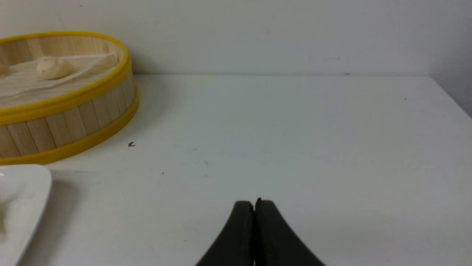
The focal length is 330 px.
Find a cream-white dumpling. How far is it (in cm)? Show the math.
Position in the image: (54, 67)
Opposite edges: (55, 57), (55, 79)
Size in pixels = 79 - 57 = 22 px
Physical size ~ 3.4 cm
Distance from the camera = focal length * physical size / size in pixels = 330 * 3.4 / 22 = 51.0 cm
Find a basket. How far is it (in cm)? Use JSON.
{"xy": [73, 118], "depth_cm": 38.2}
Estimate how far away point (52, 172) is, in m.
0.38
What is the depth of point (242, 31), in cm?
54.0
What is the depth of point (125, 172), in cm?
37.5
